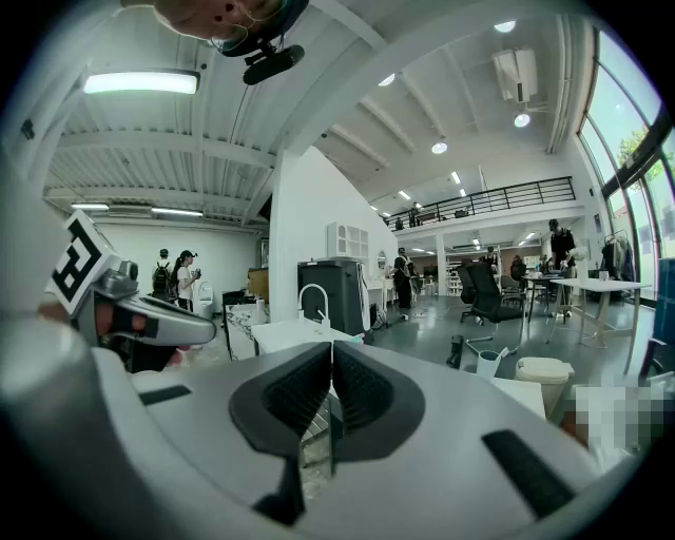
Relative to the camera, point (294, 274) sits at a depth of 1.65 metres.
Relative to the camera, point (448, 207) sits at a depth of 5.15 metres.
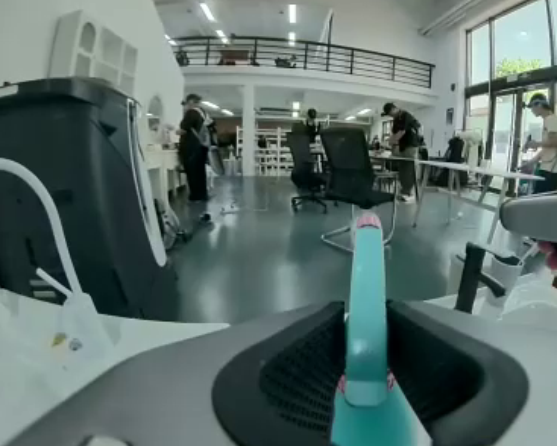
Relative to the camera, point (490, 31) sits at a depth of 2.48 metres.
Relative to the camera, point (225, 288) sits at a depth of 1.41 metres.
